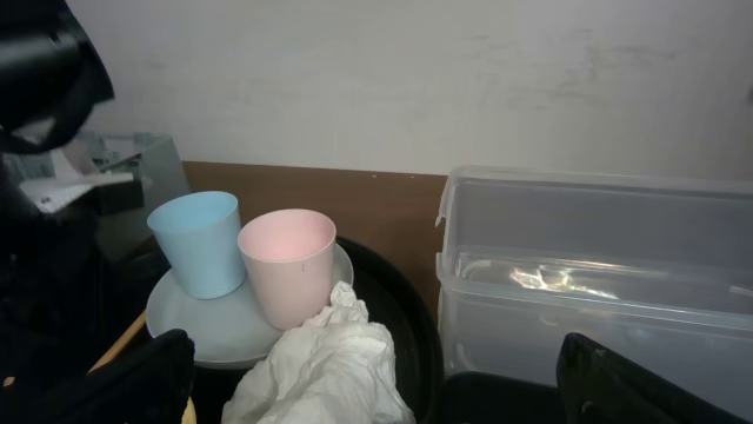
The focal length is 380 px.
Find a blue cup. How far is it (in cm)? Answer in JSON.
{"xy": [205, 276], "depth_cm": 34.5}
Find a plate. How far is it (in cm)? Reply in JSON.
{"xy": [224, 322], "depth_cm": 34.1}
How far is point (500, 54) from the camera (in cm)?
52.2
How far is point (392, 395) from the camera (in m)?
0.24
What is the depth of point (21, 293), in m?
0.22
